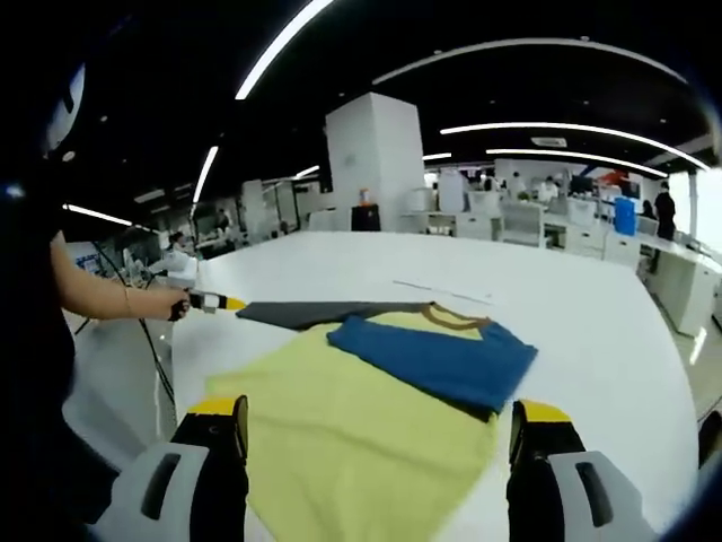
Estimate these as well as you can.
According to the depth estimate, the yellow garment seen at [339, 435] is 0.219 meters from the camera.
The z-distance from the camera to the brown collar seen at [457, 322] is 0.397 meters.
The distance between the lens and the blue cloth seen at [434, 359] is 0.315 meters.
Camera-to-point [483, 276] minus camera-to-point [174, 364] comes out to 0.255 meters.
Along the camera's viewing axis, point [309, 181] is 5.527 meters out.
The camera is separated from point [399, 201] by 3.071 meters.
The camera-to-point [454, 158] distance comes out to 5.721 meters.
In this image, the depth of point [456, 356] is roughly 0.315 meters.
